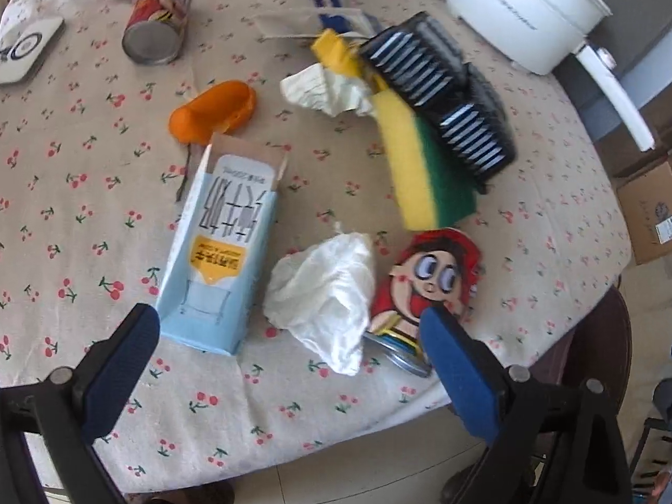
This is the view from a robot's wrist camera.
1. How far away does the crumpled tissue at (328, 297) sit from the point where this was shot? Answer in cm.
About 17.6 centimetres
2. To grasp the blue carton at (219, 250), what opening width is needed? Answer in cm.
About 4.8 centimetres
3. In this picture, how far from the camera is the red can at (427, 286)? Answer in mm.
About 160 millimetres
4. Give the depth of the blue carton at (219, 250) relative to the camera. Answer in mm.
About 160 millimetres
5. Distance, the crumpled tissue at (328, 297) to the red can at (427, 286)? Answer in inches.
About 2.2 inches
